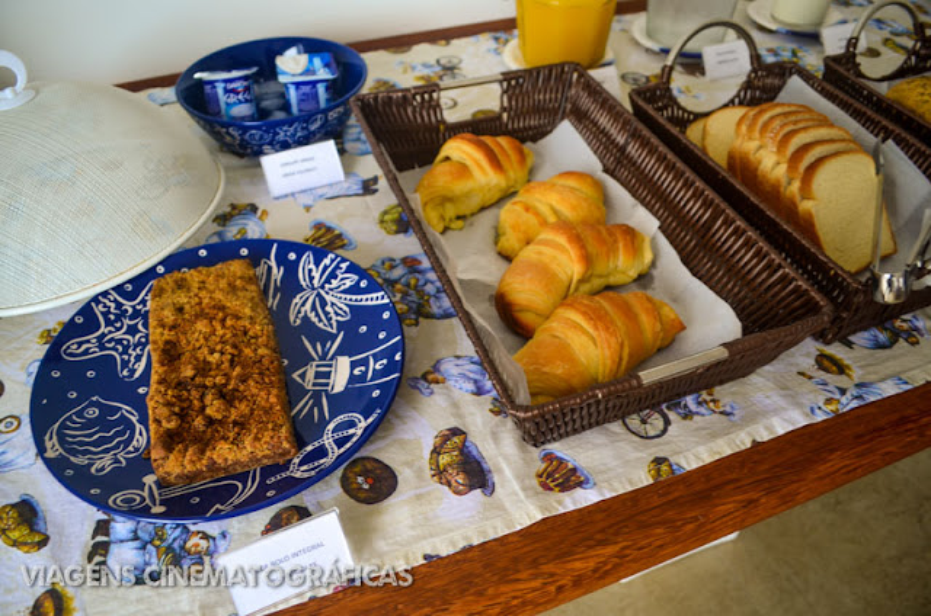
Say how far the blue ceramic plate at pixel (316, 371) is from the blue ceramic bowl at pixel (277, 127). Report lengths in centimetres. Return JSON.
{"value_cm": 25.9}
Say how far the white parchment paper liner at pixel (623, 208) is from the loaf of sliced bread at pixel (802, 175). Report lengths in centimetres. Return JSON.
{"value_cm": 15.0}
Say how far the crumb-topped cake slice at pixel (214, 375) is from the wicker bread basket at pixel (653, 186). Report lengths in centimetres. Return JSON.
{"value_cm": 40.3}
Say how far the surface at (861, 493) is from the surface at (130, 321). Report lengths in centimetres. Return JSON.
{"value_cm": 91.1}
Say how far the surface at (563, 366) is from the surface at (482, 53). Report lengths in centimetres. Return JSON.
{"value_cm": 56.3}
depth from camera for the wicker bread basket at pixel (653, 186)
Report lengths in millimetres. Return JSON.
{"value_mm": 644}
